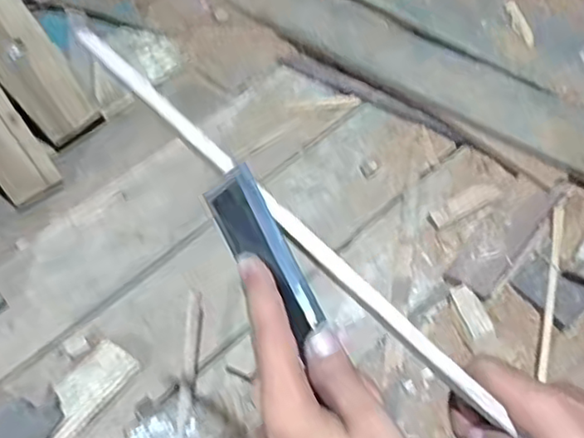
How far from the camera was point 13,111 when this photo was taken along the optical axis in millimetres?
1065

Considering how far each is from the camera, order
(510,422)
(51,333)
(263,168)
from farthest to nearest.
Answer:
1. (263,168)
2. (51,333)
3. (510,422)

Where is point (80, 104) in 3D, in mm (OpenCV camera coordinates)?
(-351, -187, 1163)

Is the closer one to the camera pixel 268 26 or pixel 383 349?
pixel 383 349

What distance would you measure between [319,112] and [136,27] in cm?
43.2

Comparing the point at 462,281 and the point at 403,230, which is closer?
the point at 462,281

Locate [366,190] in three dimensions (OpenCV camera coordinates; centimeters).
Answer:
(12.4, -4.4, 103.4)

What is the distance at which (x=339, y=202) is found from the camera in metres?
1.025

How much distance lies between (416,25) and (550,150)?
0.368 m

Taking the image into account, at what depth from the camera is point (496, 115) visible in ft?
3.355

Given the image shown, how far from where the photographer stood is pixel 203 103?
1.216 metres

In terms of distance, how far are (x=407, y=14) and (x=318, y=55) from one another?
178 millimetres

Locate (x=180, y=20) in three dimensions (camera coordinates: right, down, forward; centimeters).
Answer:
(-20.9, -38.2, 134.0)

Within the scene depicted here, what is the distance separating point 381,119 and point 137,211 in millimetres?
438

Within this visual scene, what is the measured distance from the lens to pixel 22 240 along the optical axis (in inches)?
42.00

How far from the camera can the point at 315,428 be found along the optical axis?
27.1cm

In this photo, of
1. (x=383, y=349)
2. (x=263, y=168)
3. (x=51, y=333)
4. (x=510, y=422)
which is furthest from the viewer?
(x=263, y=168)

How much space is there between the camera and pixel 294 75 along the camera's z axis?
3.984 ft

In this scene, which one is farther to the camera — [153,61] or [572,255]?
[153,61]

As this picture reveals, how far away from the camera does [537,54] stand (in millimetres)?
1073

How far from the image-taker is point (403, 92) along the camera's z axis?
112.7 cm

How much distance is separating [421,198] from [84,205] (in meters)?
0.550

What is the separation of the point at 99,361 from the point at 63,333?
0.320 feet
